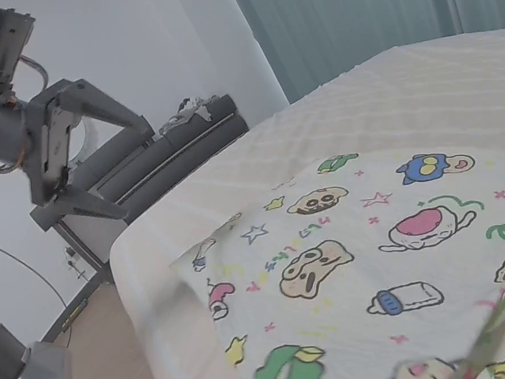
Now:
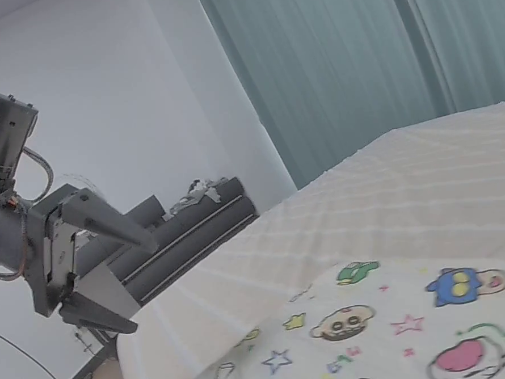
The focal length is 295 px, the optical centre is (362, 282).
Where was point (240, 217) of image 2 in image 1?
[232, 135]
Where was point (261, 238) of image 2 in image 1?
[250, 147]
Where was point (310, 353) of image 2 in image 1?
[284, 225]
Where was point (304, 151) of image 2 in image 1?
[300, 68]
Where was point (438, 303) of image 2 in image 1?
[406, 181]
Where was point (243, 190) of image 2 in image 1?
[234, 109]
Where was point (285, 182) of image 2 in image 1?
[278, 100]
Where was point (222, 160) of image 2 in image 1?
[214, 79]
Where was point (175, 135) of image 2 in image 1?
[164, 52]
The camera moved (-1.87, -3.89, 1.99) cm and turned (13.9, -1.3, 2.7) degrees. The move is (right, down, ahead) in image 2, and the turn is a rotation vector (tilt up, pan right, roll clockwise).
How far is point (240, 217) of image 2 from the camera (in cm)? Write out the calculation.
Match in image 1: (232, 135)
Lens distortion: too large to triangulate
Depth by eye ≈ 224.8 cm
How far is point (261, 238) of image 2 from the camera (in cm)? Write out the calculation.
Match in image 1: (250, 147)
Lens distortion: too large to triangulate
Depth by eye ≈ 68.5 cm
